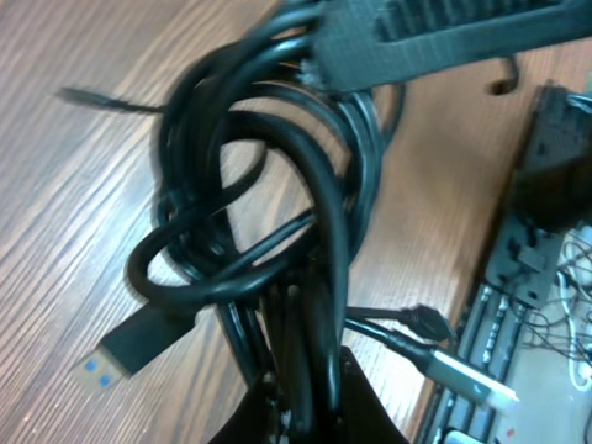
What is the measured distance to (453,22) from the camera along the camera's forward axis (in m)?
0.098

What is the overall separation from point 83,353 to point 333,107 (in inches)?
11.78

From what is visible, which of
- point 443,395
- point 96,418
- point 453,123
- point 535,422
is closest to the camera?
point 96,418

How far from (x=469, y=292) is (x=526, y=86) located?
0.824 feet

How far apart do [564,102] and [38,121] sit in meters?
0.515

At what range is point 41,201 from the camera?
327 millimetres

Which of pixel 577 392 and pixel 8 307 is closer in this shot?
pixel 8 307

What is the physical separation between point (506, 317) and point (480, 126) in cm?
20.1

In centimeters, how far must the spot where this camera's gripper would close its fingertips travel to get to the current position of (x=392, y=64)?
7.5

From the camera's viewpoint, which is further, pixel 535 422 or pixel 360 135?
pixel 535 422

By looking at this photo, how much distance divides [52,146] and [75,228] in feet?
0.235

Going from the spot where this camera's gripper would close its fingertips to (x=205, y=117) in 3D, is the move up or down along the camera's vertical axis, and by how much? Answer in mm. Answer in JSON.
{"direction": "up", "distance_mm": 60}

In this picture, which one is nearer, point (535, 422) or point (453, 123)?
point (453, 123)

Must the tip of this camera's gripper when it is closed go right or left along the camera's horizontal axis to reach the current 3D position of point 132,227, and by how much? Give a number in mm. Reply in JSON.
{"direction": "left", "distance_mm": 138}

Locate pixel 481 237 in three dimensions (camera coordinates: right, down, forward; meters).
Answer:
(0.188, 0.016, 0.393)

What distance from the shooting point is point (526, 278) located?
36.4 cm

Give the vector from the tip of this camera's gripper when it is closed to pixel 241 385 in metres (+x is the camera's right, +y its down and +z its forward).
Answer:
(-0.049, 0.098, 0.232)

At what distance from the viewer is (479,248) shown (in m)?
0.391

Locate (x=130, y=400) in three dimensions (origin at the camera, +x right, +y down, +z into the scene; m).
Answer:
(-0.125, 0.135, 0.311)

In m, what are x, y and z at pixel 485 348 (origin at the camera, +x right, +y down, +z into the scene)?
(0.172, 0.115, 0.353)

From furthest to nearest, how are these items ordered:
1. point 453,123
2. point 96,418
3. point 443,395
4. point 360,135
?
point 453,123 > point 443,395 > point 96,418 > point 360,135

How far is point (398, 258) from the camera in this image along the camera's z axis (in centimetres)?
37.2

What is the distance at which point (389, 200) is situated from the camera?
382 millimetres

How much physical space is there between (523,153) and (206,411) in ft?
1.286

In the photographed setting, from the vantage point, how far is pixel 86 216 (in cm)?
33.1

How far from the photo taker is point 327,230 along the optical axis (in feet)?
0.311

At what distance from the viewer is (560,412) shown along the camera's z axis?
1.282 meters
